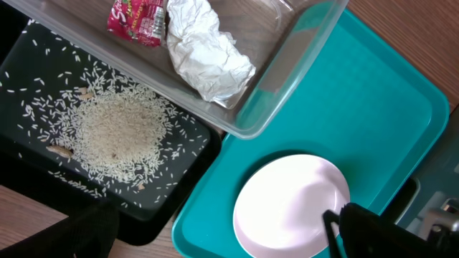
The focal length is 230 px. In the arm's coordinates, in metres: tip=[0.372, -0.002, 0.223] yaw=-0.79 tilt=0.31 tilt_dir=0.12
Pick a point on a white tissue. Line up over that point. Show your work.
White tissue: at (211, 65)
Where the gripper would land: (197, 119)
Gap right in the image ≈ 0.013 m
Gap up in the image ≈ 0.067 m
Image right, in the arm's axes = (cos(yaw), sin(yaw)) = (cos(-0.79), sin(-0.79)) = (0.704, -0.710)
Image up, in the arm's axes = (-sin(yaw), cos(yaw)) = (0.710, 0.704)
Move = gap right · image right + gap up · image up = 0.013 · (0.704, -0.710) + 0.067 · (0.710, 0.704) = (0.057, 0.038) m
Target = tip + move = (0.372, -0.002) + (0.057, 0.038) = (0.429, 0.036) m
Length of the move = √(0.057² + 0.038²) = 0.069 m
Lined up already (within 0.02 m)? 0.069 ≥ 0.02, so no
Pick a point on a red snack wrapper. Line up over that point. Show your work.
Red snack wrapper: at (136, 18)
Where the gripper would land: (197, 119)
Gap right in the image ≈ -0.066 m
Gap up in the image ≈ 0.118 m
Image right, in the arm's axes = (cos(yaw), sin(yaw)) = (cos(-0.79), sin(-0.79)) = (0.704, -0.710)
Image up, in the arm's axes = (-sin(yaw), cos(yaw)) = (0.710, 0.704)
Move = gap right · image right + gap up · image up = -0.066 · (0.704, -0.710) + 0.118 · (0.710, 0.704) = (0.037, 0.130) m
Target = tip + move = (0.372, -0.002) + (0.037, 0.130) = (0.409, 0.128) m
Length of the move = √(0.037² + 0.130²) = 0.135 m
Lined up already (within 0.02 m)? 0.135 ≥ 0.02, so no
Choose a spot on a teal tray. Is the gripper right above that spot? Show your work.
Teal tray: at (362, 115)
Where the gripper would land: (197, 119)
Gap right in the image ≈ 0.252 m
Gap up in the image ≈ 0.000 m
Image right, in the arm's axes = (cos(yaw), sin(yaw)) = (cos(-0.79), sin(-0.79)) = (0.704, -0.710)
Image up, in the arm's axes = (-sin(yaw), cos(yaw)) = (0.710, 0.704)
Move = gap right · image right + gap up · image up = 0.252 · (0.704, -0.710) + 0.000 · (0.710, 0.704) = (0.177, -0.179) m
Target = tip + move = (0.372, -0.002) + (0.177, -0.179) = (0.549, -0.181) m
Length of the move = √(0.177² + (-0.179)²) = 0.252 m
Lined up (within 0.02 m)? 0.252 ≥ 0.02, so no
